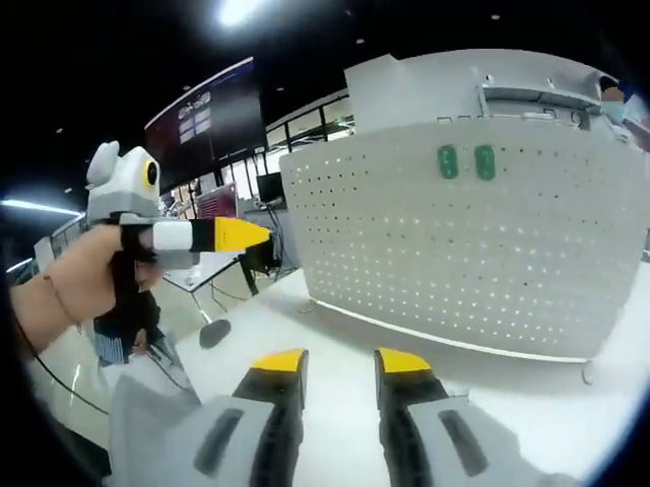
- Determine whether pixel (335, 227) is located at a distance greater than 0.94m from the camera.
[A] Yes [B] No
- B
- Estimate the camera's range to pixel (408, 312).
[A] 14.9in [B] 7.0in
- A
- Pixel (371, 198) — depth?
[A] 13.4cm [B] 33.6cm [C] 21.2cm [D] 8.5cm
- B
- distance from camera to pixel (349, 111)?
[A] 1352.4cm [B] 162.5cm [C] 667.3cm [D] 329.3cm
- D
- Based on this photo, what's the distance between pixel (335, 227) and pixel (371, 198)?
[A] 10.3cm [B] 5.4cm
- A
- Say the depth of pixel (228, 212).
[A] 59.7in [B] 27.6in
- B
